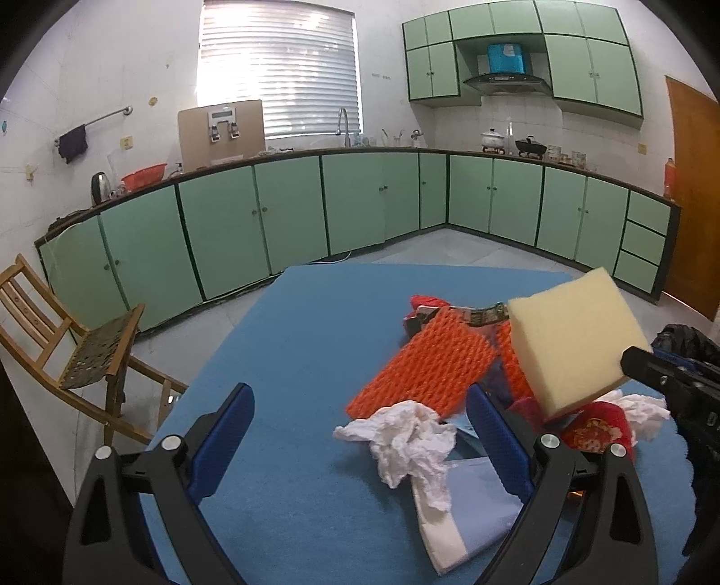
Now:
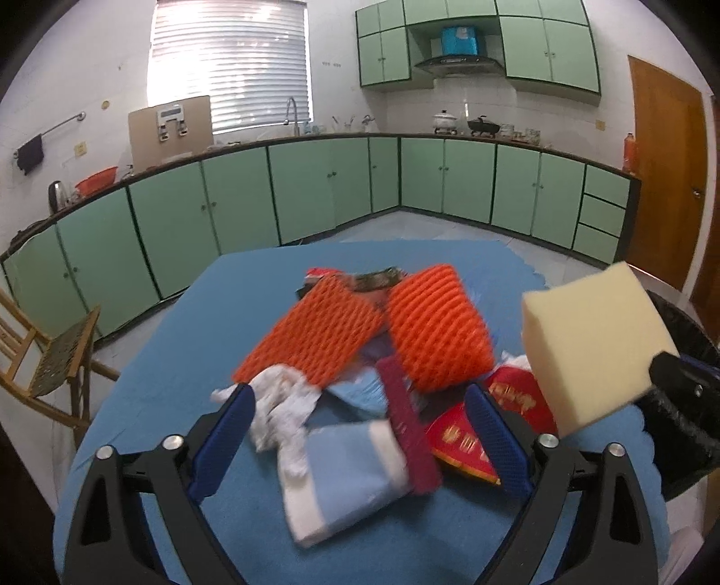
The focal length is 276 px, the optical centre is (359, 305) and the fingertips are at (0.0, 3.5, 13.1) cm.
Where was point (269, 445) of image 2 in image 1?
[402, 481]
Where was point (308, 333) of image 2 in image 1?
[429, 367]
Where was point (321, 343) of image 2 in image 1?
[442, 377]
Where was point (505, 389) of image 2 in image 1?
[599, 422]
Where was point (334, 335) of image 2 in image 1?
[455, 369]
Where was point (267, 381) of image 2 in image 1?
[403, 419]
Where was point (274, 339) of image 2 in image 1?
[395, 371]
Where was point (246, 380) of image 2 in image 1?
[363, 413]
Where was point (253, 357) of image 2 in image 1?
[372, 388]
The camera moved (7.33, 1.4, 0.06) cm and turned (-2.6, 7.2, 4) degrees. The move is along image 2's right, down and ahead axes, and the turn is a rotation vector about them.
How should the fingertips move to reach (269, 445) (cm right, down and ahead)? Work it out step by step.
Same point in image 1: (402, 481)
Lens distortion: too large to triangulate
Depth ~ 15.8 cm
Right of the camera ~ -6.0 cm
Down from the camera ~ 9.2 cm
Offset = (right, down, depth) - fingertips = (-6.0, 9.2, 15.8) - (0.0, 3.5, 13.1) = (-6.0, 5.7, 2.7) cm
Between the fingers? no
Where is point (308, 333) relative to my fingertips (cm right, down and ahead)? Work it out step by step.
Same point in image 1: (429, 367)
Lens distortion: small
Without the rotation = (429, 367) rotated by (2.6, -7.2, -4) degrees = (396, 349)
Parallax in x = 396 - 308 = 88 px
Pixels from centre = 396 - 359 = 37 px
Depth = (focal length * move right - pixels from centre * move ahead) / parallax = (276 * 7.33 - 37 * 0.06) / 88 = (2023.08 - 2.22) / 88 = 2020.86 / 88 = 23.0 cm
Right of the camera = (x - centre x) * depth / focal length = (308 - 359) * 23.0 / 276 = -4.2 cm
Down from the camera = (y - centre y) * depth / focal length = (333 - 305) * 23.0 / 276 = 2.3 cm
Offset = (right, down, depth) - fingertips = (-4.2, 2.3, 23.0) - (0.0, 3.5, 13.1) = (-4.2, -1.2, 9.9) cm
Between the fingers? no
